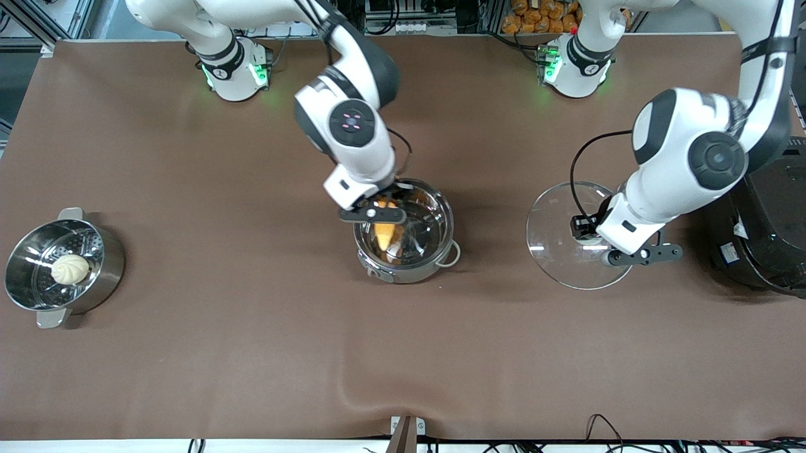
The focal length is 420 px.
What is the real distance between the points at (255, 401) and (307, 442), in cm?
15.8
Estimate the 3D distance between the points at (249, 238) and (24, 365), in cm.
60.8
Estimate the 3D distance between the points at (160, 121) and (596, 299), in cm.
134.3
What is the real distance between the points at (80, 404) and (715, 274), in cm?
159.6
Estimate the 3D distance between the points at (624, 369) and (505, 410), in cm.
30.5
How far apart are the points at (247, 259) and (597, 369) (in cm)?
92.2
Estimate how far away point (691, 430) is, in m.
0.938
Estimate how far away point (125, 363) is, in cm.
102.1
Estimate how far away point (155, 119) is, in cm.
126.9
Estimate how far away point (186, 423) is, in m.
0.967
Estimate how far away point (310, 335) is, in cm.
103.5
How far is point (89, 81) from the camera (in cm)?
131.8
